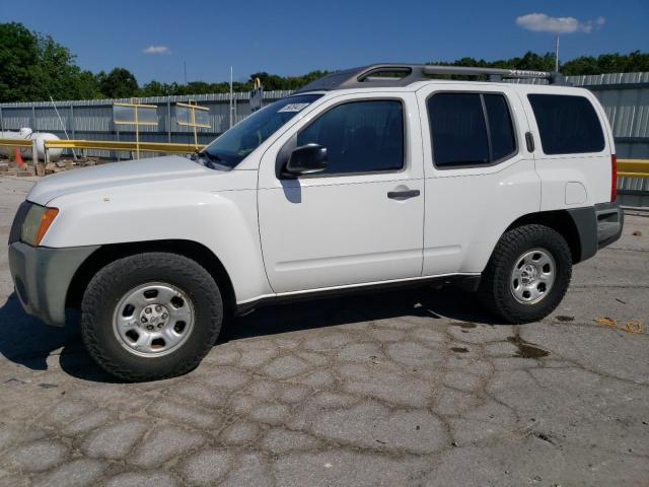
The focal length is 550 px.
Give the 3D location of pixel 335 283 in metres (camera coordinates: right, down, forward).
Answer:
(0.07, 0.28, 3.86)

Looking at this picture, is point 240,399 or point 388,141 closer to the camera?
point 240,399

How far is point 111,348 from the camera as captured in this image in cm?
331

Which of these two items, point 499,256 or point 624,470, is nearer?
point 624,470

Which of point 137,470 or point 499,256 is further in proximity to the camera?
point 499,256

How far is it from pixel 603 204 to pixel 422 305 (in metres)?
1.76

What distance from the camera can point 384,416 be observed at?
3064mm

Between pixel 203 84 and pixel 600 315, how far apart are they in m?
74.9

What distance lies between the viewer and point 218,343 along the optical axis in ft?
13.5

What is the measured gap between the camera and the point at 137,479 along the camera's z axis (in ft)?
8.27

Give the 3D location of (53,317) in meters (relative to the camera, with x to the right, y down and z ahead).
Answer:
(-1.61, 0.44, 3.25)

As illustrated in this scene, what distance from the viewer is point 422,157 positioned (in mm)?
3926

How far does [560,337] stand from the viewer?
426cm

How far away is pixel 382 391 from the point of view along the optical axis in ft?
11.0

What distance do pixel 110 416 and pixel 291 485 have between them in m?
1.21

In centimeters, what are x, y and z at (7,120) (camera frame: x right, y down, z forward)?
(-1693, -658, 2931)

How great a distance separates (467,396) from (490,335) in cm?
110

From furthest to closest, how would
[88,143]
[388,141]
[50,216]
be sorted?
[88,143], [388,141], [50,216]

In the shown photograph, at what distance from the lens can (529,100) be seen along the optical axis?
4.39 metres

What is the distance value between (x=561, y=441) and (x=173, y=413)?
6.86ft

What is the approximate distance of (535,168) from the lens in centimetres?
431

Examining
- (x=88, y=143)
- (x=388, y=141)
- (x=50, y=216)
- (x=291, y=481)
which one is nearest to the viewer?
(x=291, y=481)

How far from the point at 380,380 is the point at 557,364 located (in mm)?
1263
